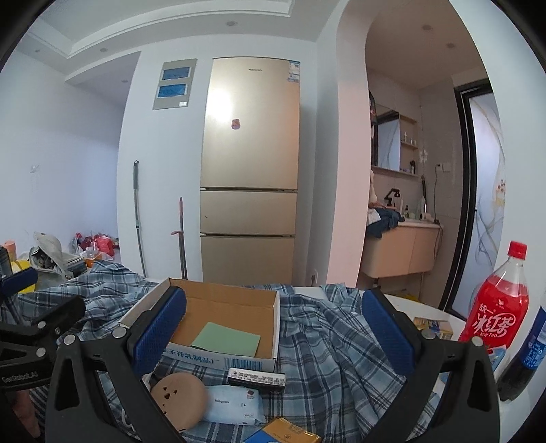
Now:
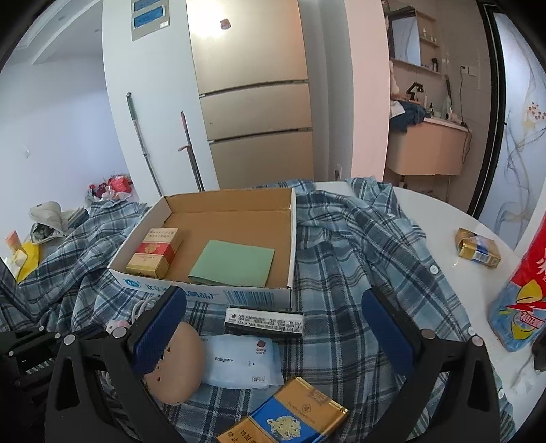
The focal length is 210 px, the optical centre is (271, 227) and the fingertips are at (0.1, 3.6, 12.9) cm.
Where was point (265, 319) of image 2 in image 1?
[258, 376]
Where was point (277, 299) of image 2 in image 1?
[264, 366]
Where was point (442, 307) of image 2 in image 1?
[391, 371]
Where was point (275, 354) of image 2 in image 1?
[261, 402]
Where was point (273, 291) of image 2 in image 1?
[262, 360]
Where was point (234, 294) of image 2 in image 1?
[232, 361]
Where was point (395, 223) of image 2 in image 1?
[357, 318]
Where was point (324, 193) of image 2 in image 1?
[301, 296]
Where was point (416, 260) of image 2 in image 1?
[370, 342]
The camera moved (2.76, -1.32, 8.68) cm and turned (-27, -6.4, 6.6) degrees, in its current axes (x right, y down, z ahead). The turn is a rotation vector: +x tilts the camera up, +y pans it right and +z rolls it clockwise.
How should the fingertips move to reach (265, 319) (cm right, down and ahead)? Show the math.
Match in image 1: (258, 376)
Lens distortion: too large to triangulate
Depth by eye ≈ 15.4 cm
Right of the camera ≈ -0.5 cm
Down from the camera ≈ 7.2 cm
From the fingertips = (right, down, depth) - fingertips = (-0.5, 7.2, 15.4) - (0.1, 3.6, 12.9) = (-0.6, 3.6, 2.5) cm
Between the fingers? no
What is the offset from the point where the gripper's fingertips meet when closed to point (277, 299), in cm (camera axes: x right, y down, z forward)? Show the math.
Match in image 1: (264, 366)
Lens distortion: too large to triangulate
Depth by eye ≈ 19.6 cm
Right of the camera ≈ 0.5 cm
Down from the camera ≈ 7.0 cm
From the fingertips = (right, down, depth) - fingertips = (0.5, 7.0, 19.6) - (0.1, 3.6, 12.9) = (0.4, 3.4, 6.7) cm
Between the fingers? no
